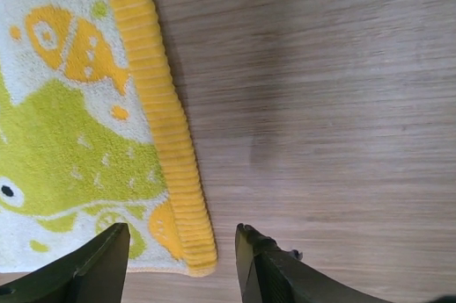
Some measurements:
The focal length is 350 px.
The towel seen at (x=47, y=134), left or right of the fingertips, and how much? Reply in plain English.

From here, 7.5 centimetres left.

What's the approach distance from the fingertips to the towel seen at (x=47, y=134)? Reply in plain English.

6.3 centimetres forward.

